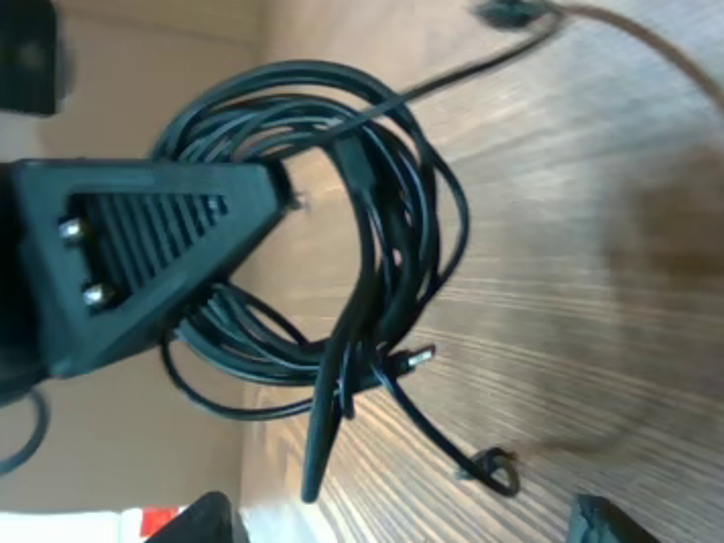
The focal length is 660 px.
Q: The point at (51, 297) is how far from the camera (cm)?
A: 20.1 centimeters
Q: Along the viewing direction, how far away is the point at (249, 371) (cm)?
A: 20.9 centimeters
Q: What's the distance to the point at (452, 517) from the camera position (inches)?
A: 11.4 inches
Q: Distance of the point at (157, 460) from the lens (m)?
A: 0.923 meters
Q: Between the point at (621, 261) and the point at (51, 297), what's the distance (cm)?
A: 16.8 centimeters
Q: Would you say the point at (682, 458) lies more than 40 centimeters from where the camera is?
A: No
